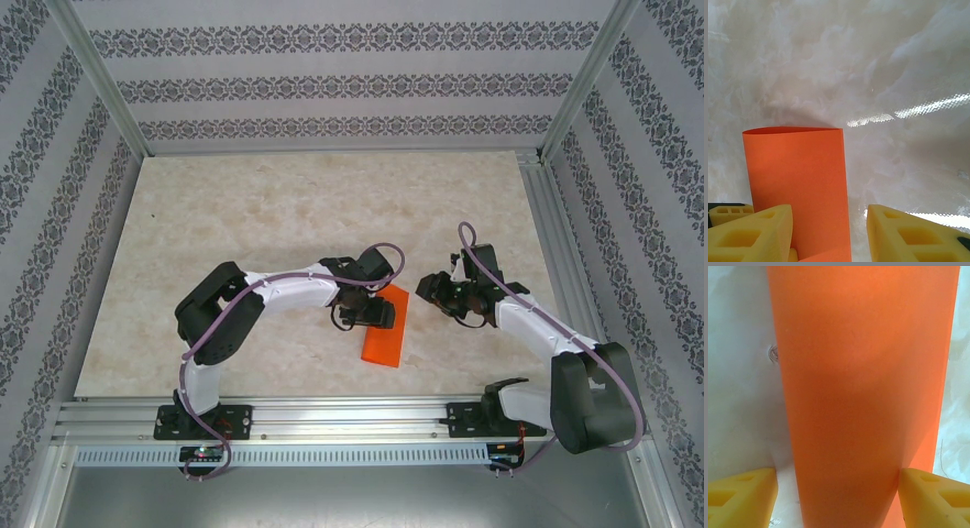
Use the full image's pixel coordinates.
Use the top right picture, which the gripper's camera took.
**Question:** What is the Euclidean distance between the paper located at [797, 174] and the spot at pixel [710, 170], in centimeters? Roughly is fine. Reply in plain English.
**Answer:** Straight-line distance, the paper located at [797, 174] to the spot at pixel [710, 170]: 22cm.

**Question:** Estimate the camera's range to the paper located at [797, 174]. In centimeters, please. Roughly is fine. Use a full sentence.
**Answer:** The photo places the paper located at [797, 174] at a depth of 14cm.

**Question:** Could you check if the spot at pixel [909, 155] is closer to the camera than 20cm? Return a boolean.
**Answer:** true

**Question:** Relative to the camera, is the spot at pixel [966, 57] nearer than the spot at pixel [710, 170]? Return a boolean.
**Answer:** true

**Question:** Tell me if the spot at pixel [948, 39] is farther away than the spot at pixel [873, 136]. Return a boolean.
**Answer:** false

